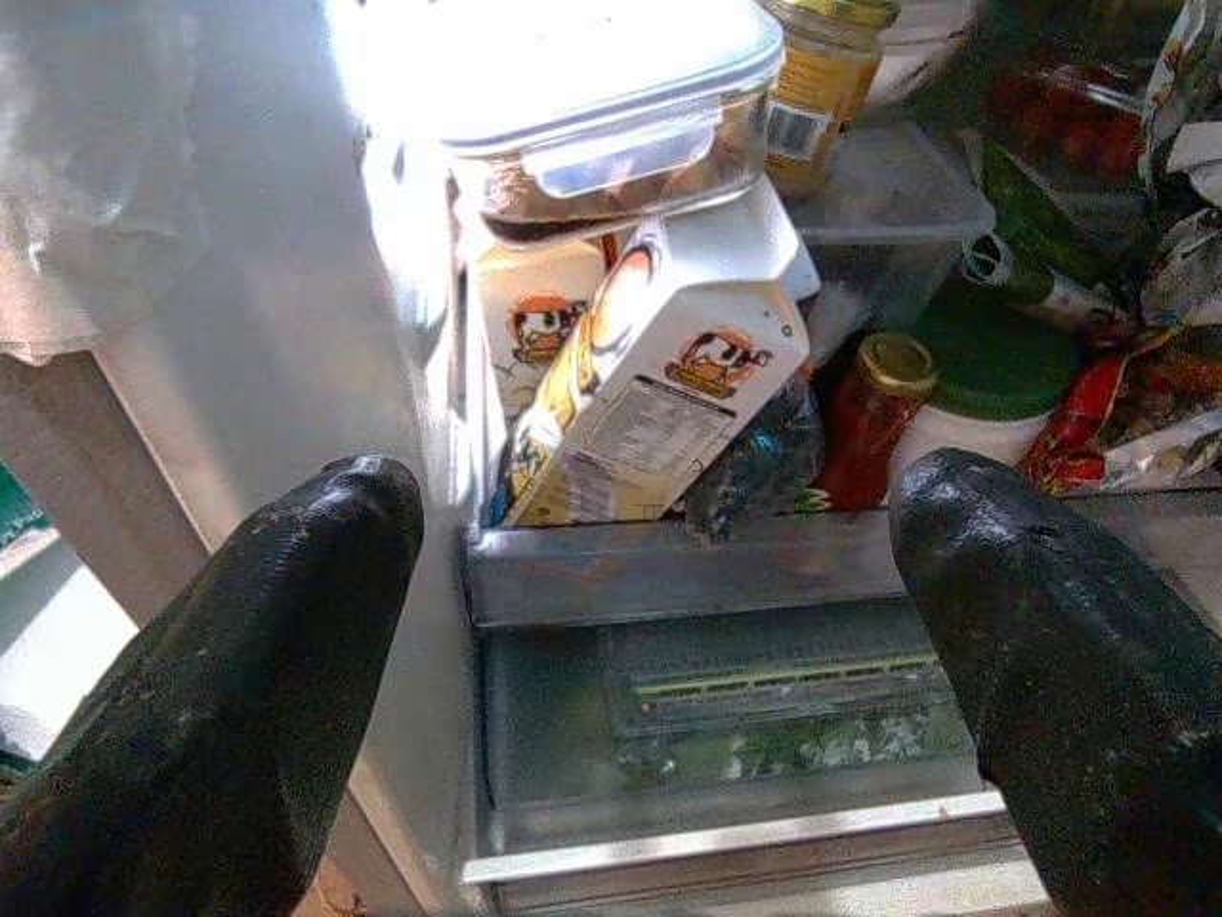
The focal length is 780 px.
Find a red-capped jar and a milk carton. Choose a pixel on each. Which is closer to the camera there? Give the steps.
Red-capped jar: at (884, 390), depth ≈ 35.7 cm
Milk carton: at (690, 335), depth ≈ 30.8 cm
Comparison: 30.8 < 35.7
Closer: milk carton
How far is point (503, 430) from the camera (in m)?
0.42
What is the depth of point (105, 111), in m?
0.10
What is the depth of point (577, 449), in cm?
35.5
